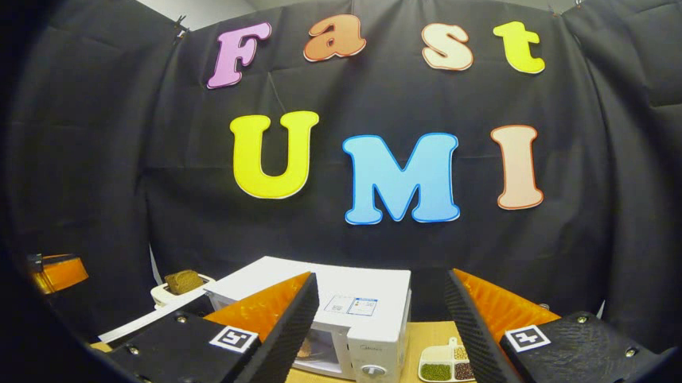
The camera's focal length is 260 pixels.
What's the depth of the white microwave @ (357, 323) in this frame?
Roughly 36 centimeters.
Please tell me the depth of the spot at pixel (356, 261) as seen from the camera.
That's 75 centimeters.
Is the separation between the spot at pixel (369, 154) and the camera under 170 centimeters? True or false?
True
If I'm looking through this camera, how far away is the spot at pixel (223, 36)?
Estimated at 83 centimeters.
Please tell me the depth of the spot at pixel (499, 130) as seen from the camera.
About 63 centimeters from the camera.
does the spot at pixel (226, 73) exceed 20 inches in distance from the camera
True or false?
True
